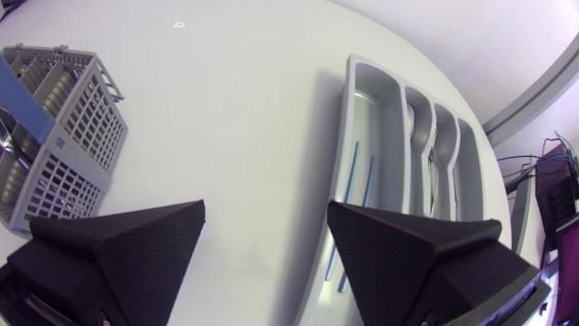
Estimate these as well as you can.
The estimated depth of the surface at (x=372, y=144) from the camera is 0.308 meters.
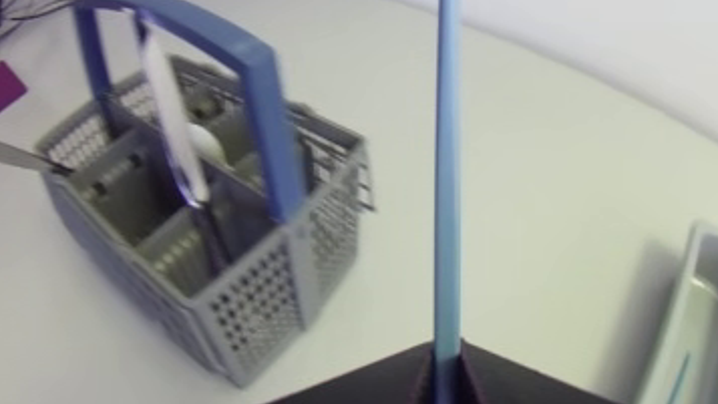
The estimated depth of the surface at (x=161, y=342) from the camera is 0.312 meters.
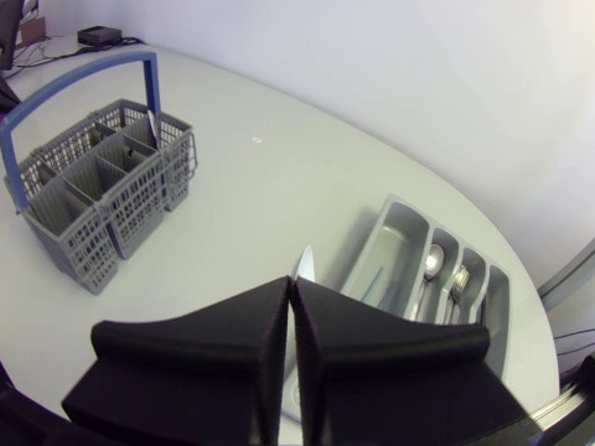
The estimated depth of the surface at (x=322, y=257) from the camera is 0.399 meters.
